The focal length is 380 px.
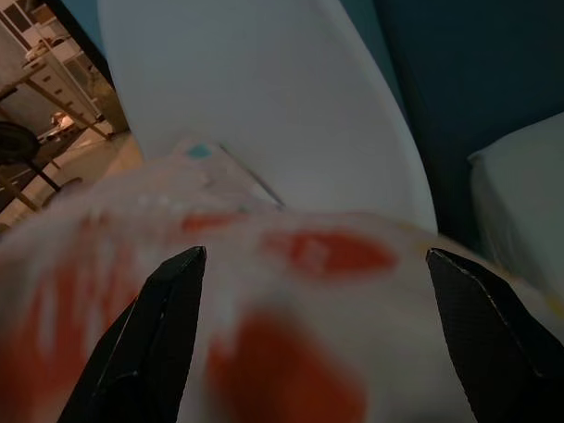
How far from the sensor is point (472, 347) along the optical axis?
87 millimetres

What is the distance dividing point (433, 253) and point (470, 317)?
0.023 metres

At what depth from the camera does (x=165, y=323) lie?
7.8cm

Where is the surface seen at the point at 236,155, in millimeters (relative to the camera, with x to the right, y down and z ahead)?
(-64, -79, 533)

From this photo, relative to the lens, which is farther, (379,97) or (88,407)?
(379,97)

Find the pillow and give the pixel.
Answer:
[269, 343]

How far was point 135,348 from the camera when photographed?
0.071 m

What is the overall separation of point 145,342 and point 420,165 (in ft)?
1.374

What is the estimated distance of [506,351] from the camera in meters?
0.074

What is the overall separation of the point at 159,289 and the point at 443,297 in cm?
7.6

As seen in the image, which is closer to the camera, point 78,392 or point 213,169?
point 78,392

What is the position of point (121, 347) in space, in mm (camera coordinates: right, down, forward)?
(-31, 26, 72)

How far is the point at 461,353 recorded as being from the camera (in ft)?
0.305

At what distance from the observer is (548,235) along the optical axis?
15.68 inches

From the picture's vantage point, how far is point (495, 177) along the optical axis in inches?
20.06

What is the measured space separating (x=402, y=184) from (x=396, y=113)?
0.284 feet

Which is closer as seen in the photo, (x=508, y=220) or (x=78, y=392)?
(x=78, y=392)

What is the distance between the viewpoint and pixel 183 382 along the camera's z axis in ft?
0.295
